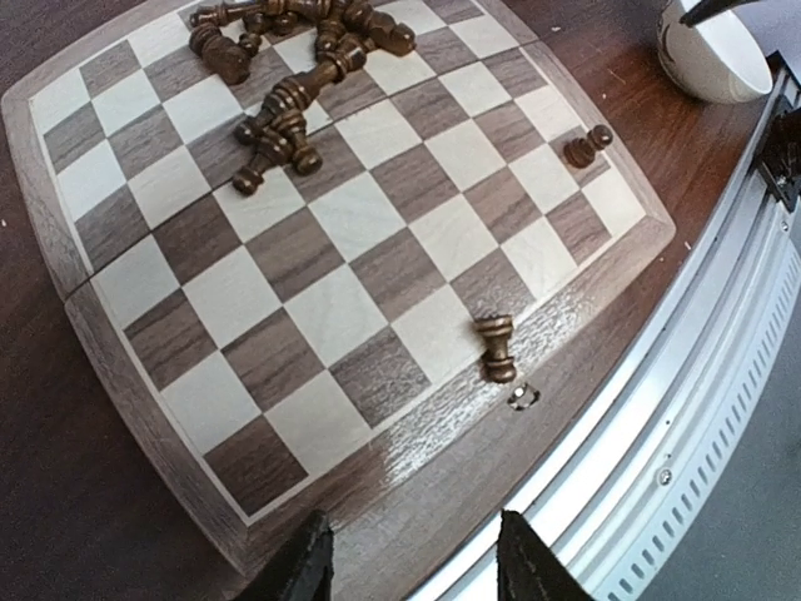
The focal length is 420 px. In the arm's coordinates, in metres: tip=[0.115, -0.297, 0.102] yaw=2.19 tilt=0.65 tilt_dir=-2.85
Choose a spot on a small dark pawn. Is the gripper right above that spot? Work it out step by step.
Small dark pawn: pixel (582, 149)
Spot straight below the gripper: (376, 478)
Gap right in the image ≈ 0.100 m
Gap up in the image ≈ 0.152 m
Image right, in the arm's axes = (cos(yaw), sin(yaw)) = (cos(2.19), sin(2.19)) = (-0.580, 0.814)
Image up, in the arm's axes = (-sin(yaw), cos(yaw)) = (-0.814, -0.580)
Move = gap right × image right + gap up × image up = 0.100 × (-0.580, 0.814) + 0.152 × (-0.814, -0.580) = (-0.182, -0.007) m
Target = tip + move = (0.115, -0.297) + (-0.182, -0.007) = (-0.067, -0.304) m
Length of the move = √((-0.182)² + (-0.007)²) = 0.182 m
Lined up (within 0.02 m)? 0.182 ≥ 0.02, so no
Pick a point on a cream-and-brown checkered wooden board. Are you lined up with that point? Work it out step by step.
Cream-and-brown checkered wooden board: pixel (288, 318)
Spot straight below the gripper: (376, 478)
Gap right in the image ≈ -0.035 m
Gap up in the image ≈ 0.062 m
Image right, in the arm's axes = (cos(yaw), sin(yaw)) = (cos(2.19), sin(2.19)) = (-0.580, 0.814)
Image up, in the arm's axes = (-sin(yaw), cos(yaw)) = (-0.814, -0.580)
Move = gap right × image right + gap up × image up = -0.035 × (-0.580, 0.814) + 0.062 × (-0.814, -0.580) = (-0.030, -0.064) m
Target = tip + move = (0.115, -0.297) + (-0.030, -0.064) = (0.085, -0.361) m
Length of the move = √((-0.030)² + (-0.064)²) = 0.071 m
Lined up (within 0.02 m)? 0.071 ≥ 0.02, so no
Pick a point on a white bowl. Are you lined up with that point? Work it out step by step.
White bowl: pixel (714, 59)
Spot straight below the gripper: (376, 478)
Gap right in the image ≈ 0.231 m
Gap up in the image ≈ 0.257 m
Image right, in the arm's axes = (cos(yaw), sin(yaw)) = (cos(2.19), sin(2.19)) = (-0.580, 0.814)
Image up, in the arm's axes = (-sin(yaw), cos(yaw)) = (-0.814, -0.580)
Move = gap right × image right + gap up × image up = 0.231 × (-0.580, 0.814) + 0.257 × (-0.814, -0.580) = (-0.343, 0.039) m
Target = tip + move = (0.115, -0.297) + (-0.343, 0.039) = (-0.228, -0.258) m
Length of the move = √((-0.343)² + 0.039²) = 0.345 m
Lined up (within 0.02 m)? 0.345 ≥ 0.02, so no
